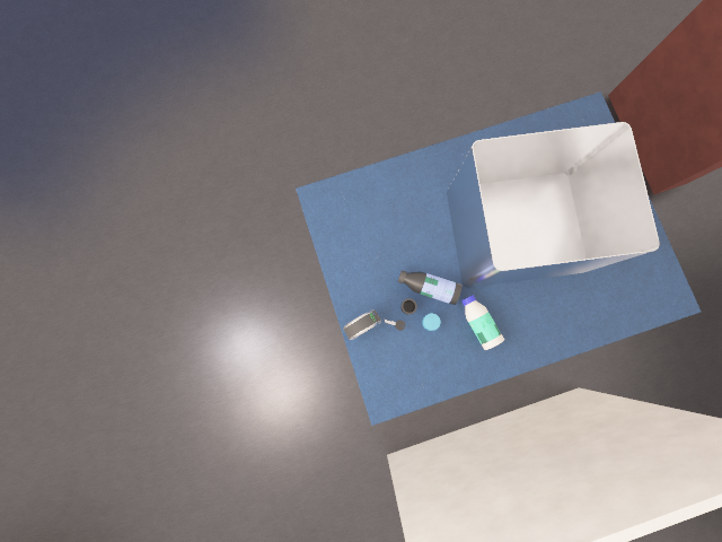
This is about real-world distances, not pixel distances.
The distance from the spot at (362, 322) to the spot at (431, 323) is 17.2 cm.
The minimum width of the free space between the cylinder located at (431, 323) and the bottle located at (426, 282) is 3.4 cm.
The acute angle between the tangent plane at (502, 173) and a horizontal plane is 90°.
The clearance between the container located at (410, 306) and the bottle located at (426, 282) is 2.0 cm.
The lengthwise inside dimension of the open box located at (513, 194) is 30.7 cm.
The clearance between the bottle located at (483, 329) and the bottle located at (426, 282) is 1.2 cm.
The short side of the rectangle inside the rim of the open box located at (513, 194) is 25.3 cm.
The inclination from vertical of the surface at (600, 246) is 0°.
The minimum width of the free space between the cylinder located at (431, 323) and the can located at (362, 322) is 10.1 cm.
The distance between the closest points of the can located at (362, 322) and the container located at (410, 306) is 5.4 cm.
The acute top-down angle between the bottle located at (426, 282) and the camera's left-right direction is 18°.
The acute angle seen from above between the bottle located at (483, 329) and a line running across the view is 61°.
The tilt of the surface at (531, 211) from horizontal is 0°.
